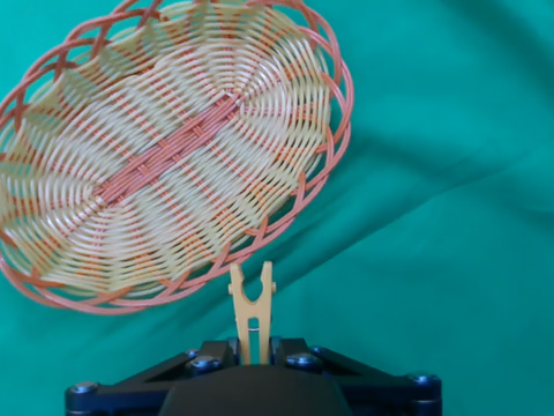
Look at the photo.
Please estimate how far pixel x=336, y=184 lies from pixel x=426, y=205. I need it in m. 0.067
Depth reading at pixel x=315, y=68, in m? 0.306
Compare the depth of pixel x=426, y=205 and pixel x=5, y=21. Which is farther? pixel x=426, y=205
Give me the range from the camera to pixel x=68, y=363. I need it in m. 0.299
